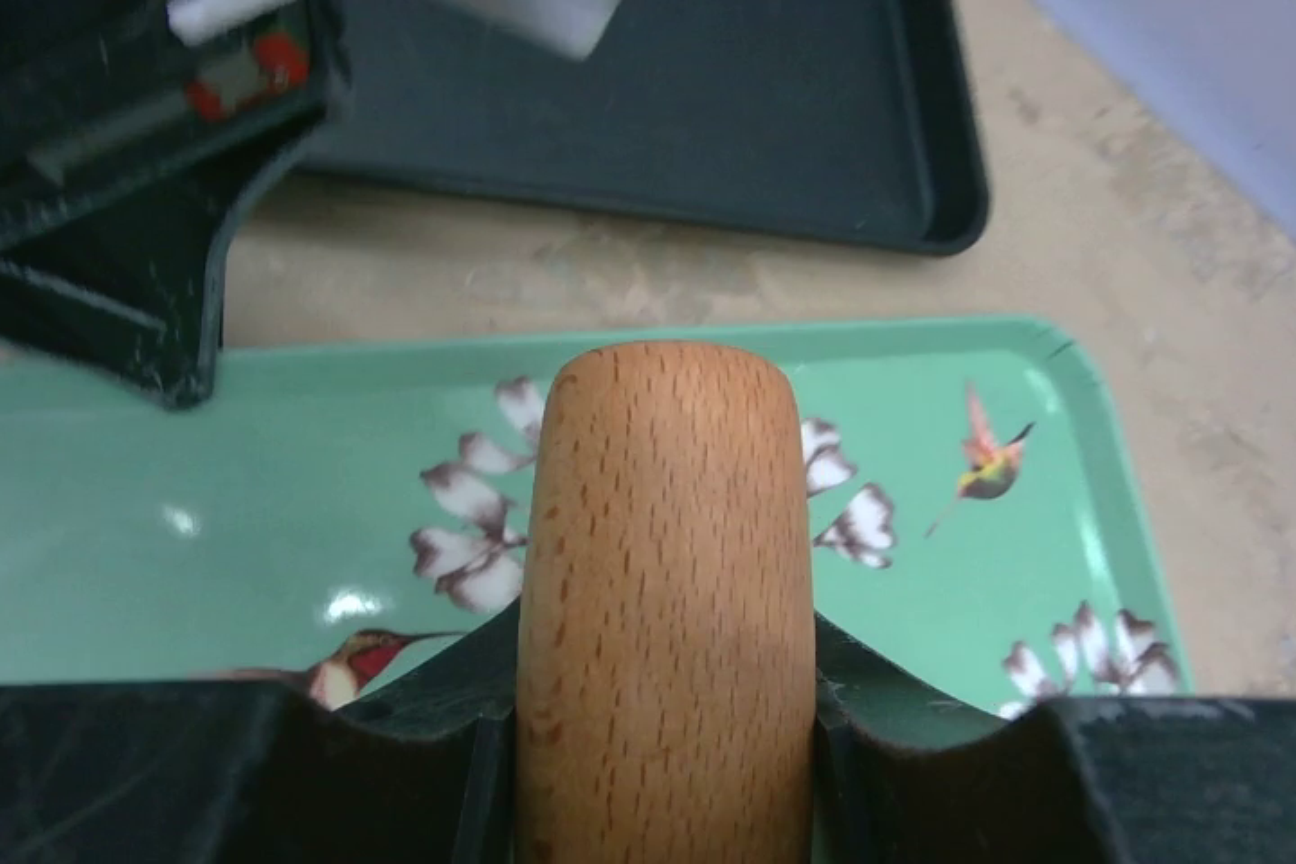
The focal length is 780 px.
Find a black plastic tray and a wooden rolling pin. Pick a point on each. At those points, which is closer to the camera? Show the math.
Black plastic tray: at (760, 116), depth ≈ 33.2 cm
Wooden rolling pin: at (665, 693), depth ≈ 7.9 cm
Depths: 7.9 < 33.2
Closer to the camera: wooden rolling pin
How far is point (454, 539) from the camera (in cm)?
24.1
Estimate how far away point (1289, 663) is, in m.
0.39
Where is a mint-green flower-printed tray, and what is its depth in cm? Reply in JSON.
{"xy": [278, 531], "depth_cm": 22.3}
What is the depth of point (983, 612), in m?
0.31
